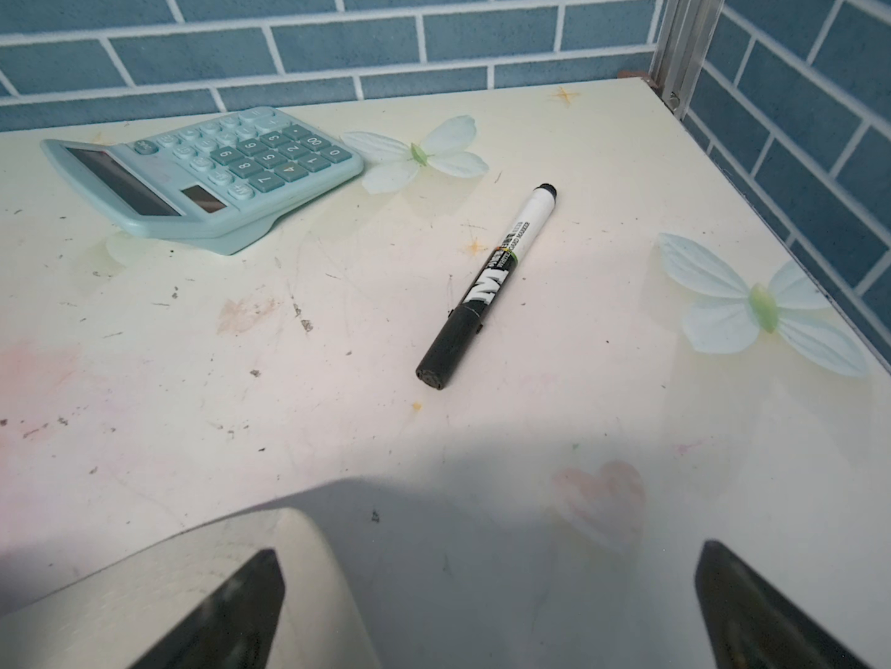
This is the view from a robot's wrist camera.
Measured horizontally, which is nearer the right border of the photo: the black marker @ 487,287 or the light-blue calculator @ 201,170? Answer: the black marker
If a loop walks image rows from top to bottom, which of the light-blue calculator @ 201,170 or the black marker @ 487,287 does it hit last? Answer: the black marker
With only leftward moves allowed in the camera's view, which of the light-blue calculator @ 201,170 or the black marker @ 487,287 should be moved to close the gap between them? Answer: the black marker
